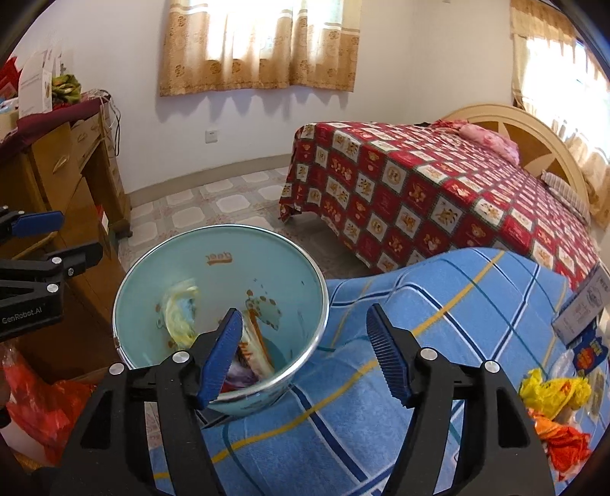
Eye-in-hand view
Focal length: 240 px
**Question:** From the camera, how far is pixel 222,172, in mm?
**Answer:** 1624 millimetres

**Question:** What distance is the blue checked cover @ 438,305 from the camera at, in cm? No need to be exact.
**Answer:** 20 centimetres

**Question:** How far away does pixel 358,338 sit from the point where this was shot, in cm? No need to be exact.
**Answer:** 20 centimetres

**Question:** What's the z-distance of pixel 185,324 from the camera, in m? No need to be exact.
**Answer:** 0.32 metres

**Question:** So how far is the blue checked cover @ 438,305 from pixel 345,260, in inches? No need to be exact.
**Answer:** 36 inches

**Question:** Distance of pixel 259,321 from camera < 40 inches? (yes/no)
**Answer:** yes

